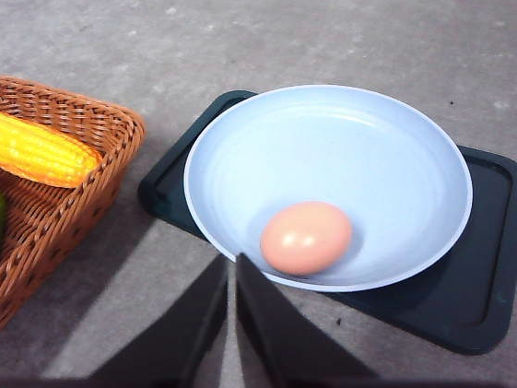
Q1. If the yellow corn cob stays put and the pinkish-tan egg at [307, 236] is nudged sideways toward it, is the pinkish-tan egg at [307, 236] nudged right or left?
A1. left

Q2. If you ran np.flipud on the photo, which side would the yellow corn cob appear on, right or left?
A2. left

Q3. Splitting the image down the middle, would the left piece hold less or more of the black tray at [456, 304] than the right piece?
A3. less

